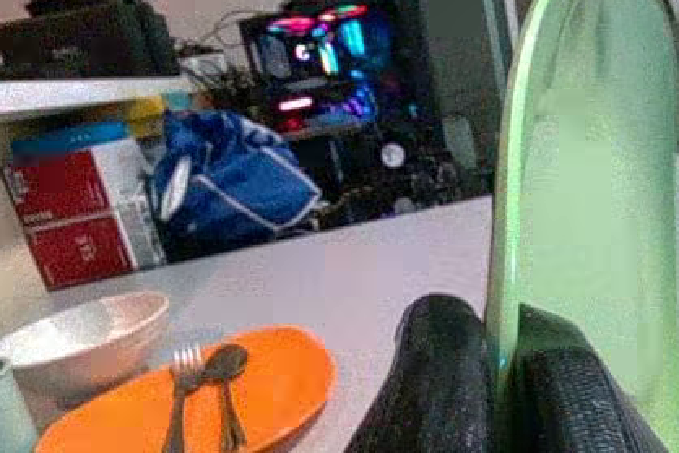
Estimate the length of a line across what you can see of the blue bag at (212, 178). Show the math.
Real span ≈ 25.1 cm
Endpoints: (149, 193), (296, 159)
Span in pixels = √((296 − 149)² + (193 − 159)²) = 151 px
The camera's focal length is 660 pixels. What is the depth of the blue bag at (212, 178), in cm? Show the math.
Depth = focal length × real span / span in pixels = 660 × 25.1 / 151 = 109.7 cm
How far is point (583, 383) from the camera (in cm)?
7.1
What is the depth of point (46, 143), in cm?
101.9
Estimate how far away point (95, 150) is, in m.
1.01
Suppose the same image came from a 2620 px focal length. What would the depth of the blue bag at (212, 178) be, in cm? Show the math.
Depth = focal length × real span / span in pixels = 2620 × 25.1 / 151 = 435.5 cm
